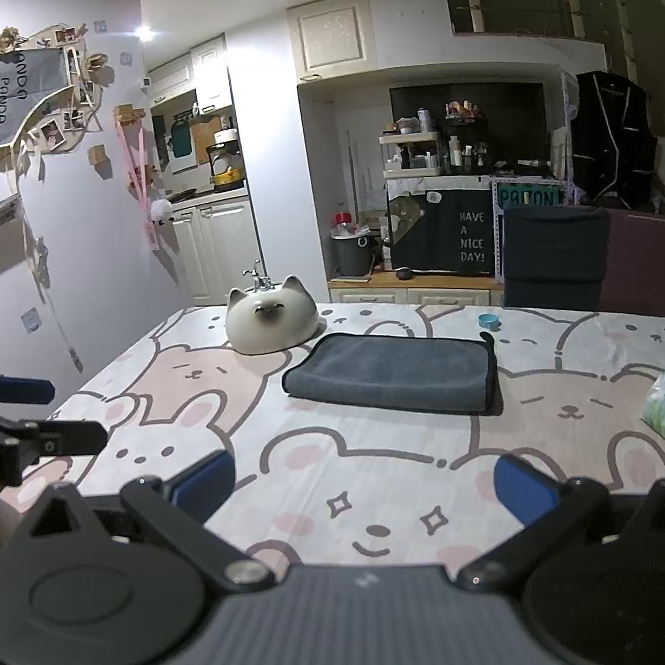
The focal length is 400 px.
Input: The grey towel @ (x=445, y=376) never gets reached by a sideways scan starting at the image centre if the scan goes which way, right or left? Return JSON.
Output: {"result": "left"}
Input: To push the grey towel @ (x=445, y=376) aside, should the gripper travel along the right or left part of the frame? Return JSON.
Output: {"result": "right"}
